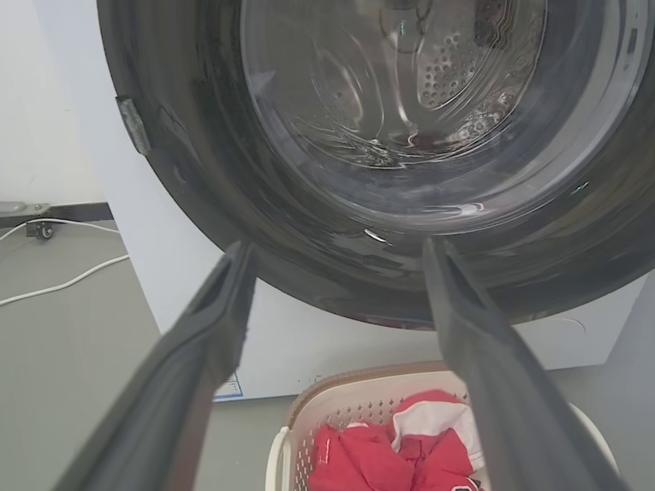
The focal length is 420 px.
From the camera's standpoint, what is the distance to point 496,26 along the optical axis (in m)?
0.360

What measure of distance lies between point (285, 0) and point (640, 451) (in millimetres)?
677

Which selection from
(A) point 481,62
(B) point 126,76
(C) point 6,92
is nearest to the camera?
(B) point 126,76

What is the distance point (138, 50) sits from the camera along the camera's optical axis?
1.022ft

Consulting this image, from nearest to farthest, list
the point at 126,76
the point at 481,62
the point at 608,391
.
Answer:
the point at 126,76
the point at 481,62
the point at 608,391

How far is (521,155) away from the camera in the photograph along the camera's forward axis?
1.340ft

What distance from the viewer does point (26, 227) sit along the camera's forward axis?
1.075 meters

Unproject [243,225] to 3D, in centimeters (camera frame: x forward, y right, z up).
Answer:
(39.8, -7.8, 1.9)

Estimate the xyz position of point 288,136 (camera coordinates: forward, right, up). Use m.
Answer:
(0.403, -0.038, 0.105)

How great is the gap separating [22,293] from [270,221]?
0.777 meters

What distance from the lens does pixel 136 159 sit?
389 mm

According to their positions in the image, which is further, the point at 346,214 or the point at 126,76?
the point at 346,214

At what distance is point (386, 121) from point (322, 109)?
0.066 metres

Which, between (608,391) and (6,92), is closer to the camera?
(608,391)

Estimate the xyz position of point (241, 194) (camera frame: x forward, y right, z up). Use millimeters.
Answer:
(392, -79, 47)

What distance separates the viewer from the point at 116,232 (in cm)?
106.0

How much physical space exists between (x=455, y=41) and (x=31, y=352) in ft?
2.771

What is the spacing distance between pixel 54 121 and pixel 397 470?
1.012m

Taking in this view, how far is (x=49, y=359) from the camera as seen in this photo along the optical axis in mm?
761

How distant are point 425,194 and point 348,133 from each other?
0.101 meters

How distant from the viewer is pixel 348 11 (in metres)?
0.356

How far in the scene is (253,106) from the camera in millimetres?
376

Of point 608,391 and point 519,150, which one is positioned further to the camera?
point 608,391
